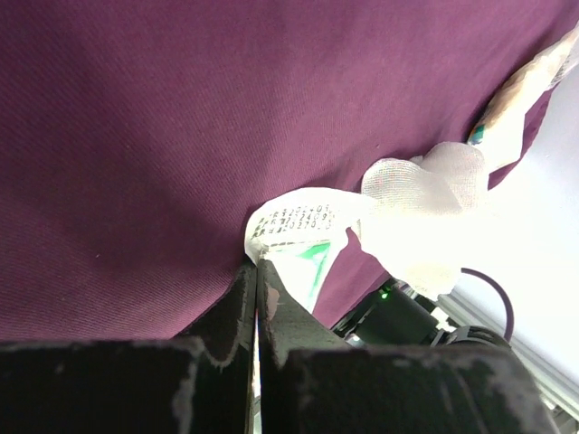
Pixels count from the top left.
camera distance pixel <475, 320> minus pixel <117, 227> - 61.0 centimetres
estimated 3D distance, pixel <210, 176> to pixel <247, 252> - 4.5 centimetres
measured depth of pixel <210, 176> - 9.4 centimetres
